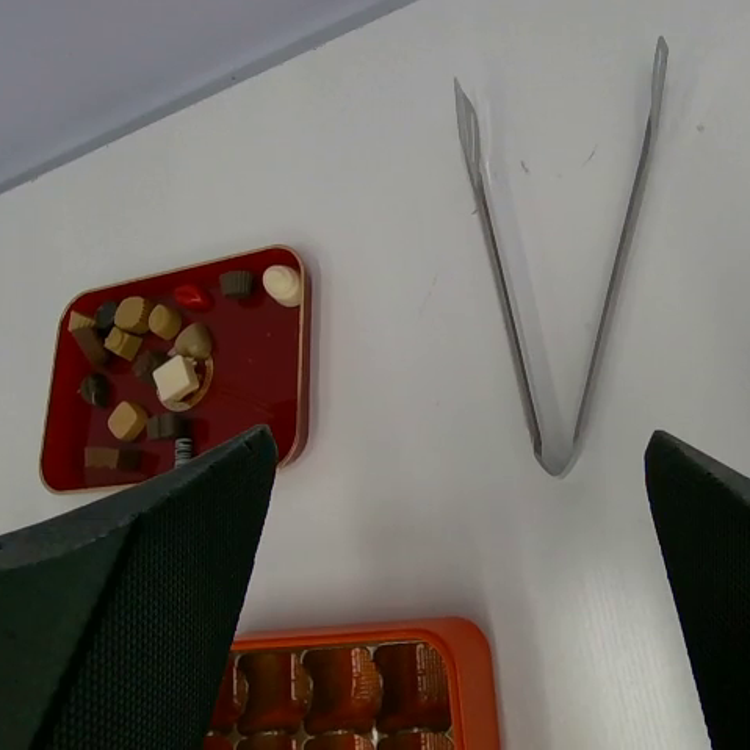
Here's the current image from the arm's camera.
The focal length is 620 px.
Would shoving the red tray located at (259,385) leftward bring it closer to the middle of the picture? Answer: No
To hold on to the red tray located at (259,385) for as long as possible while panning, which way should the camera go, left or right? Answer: Left
